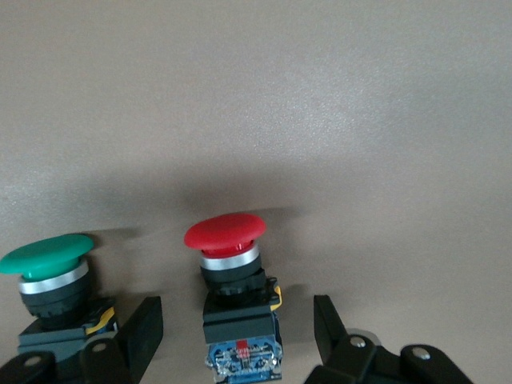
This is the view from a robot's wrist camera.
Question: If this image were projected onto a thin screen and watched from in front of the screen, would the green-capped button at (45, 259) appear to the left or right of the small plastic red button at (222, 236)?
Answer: left

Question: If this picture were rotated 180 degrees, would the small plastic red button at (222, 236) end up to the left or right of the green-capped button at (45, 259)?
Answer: left

